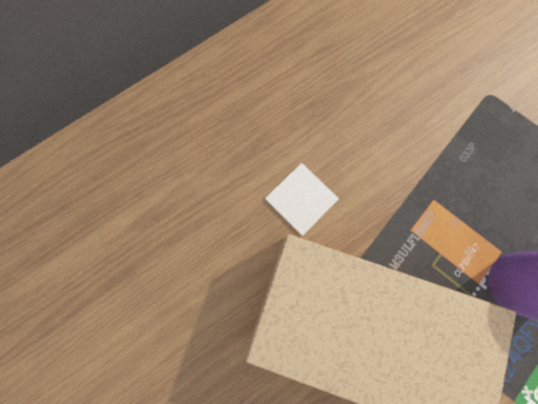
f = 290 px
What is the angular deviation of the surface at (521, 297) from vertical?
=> 2°
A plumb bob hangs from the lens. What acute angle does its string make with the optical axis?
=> 10°
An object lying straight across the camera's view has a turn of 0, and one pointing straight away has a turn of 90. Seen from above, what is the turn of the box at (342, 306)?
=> 19°
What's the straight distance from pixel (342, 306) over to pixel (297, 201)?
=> 11.4 centimeters
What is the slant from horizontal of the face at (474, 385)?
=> 0°
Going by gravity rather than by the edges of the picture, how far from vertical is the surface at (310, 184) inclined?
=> 90°
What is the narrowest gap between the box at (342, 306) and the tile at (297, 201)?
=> 0.7 centimeters
